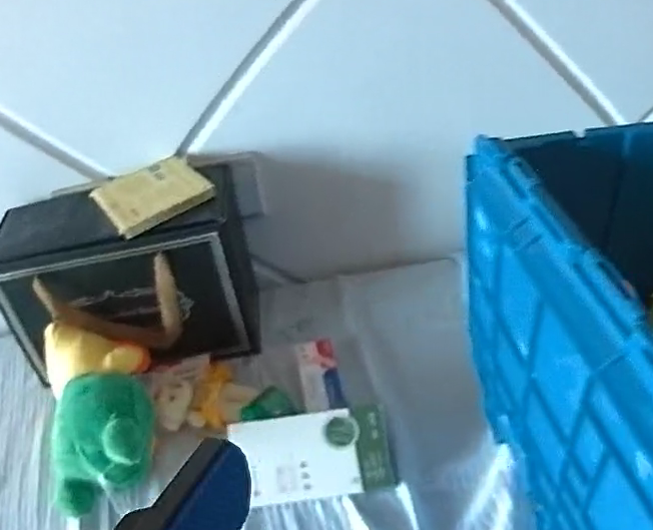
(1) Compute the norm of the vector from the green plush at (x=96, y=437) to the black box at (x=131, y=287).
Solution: About 160 millimetres.
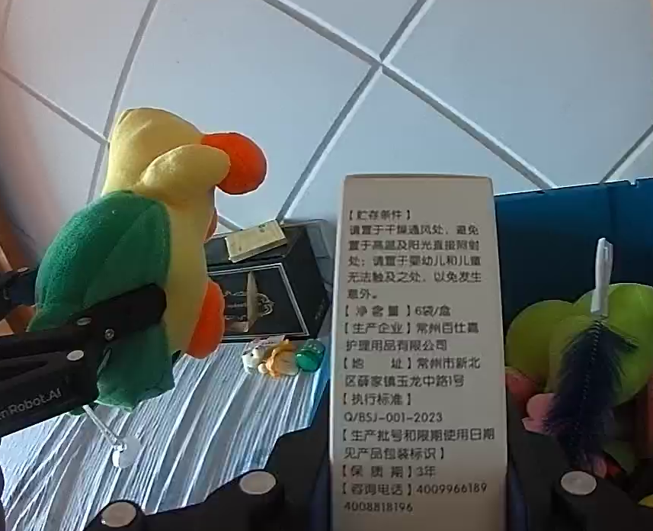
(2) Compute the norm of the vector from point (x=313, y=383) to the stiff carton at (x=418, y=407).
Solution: About 706 millimetres.
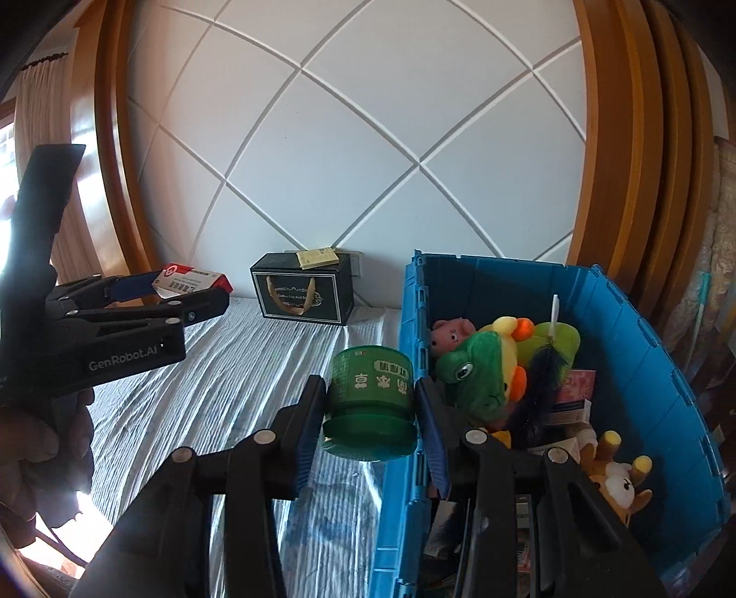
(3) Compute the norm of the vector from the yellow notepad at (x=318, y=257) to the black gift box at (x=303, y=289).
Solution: About 99 millimetres.
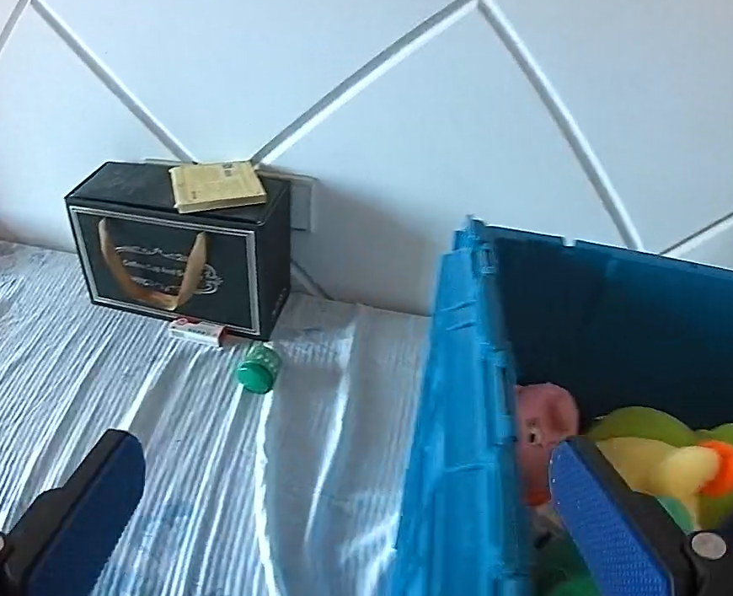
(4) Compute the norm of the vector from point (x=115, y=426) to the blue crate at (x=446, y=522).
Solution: About 467 millimetres.
